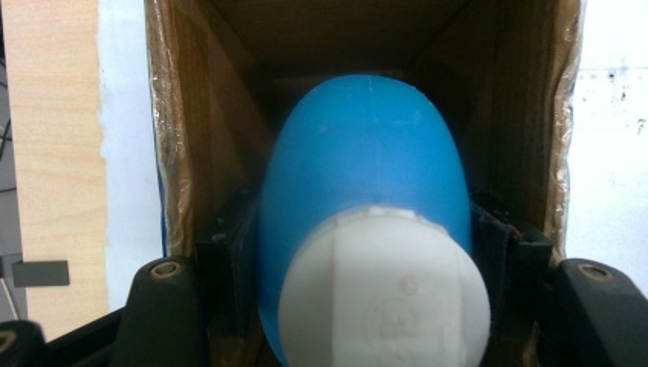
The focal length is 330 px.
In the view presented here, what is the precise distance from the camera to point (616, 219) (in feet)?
0.803

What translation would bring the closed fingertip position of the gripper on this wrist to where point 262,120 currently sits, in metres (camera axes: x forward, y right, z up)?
(0.064, -0.043, 0.042)

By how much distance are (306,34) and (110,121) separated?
188 mm

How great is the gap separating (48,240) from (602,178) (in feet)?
1.438

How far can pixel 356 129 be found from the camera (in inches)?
2.90

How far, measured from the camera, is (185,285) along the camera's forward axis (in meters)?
0.062

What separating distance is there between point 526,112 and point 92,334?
0.370ft

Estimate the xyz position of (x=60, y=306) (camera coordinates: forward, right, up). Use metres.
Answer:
(0.277, -0.222, -0.103)

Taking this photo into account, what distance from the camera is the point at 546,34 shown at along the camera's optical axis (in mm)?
81

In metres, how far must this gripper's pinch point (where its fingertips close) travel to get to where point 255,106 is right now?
0.084

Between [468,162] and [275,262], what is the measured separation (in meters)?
0.070

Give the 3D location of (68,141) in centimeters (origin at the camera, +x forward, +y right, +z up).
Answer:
(26.4, -20.6, 3.4)

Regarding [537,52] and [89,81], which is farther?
[89,81]

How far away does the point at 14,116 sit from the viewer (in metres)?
0.266

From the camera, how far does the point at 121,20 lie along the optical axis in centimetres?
24.3

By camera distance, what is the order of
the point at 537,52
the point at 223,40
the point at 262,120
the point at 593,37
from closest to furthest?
the point at 537,52 < the point at 223,40 < the point at 262,120 < the point at 593,37

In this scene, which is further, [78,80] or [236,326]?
[78,80]

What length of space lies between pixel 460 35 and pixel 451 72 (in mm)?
14

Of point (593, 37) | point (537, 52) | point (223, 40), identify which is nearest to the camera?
point (537, 52)

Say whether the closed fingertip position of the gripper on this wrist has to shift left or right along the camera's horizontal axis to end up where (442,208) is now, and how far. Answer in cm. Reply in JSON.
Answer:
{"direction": "right", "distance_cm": 1.6}

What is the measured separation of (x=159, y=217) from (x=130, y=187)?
3.2 cm

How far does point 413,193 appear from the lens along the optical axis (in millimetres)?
70

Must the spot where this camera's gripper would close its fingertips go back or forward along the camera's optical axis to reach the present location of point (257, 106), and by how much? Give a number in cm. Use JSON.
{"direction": "forward", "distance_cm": 5.6}

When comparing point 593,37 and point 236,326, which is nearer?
point 236,326

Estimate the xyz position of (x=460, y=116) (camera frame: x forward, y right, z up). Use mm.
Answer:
(116, 48, 24)

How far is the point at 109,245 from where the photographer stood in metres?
0.264

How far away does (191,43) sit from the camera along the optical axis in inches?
3.64
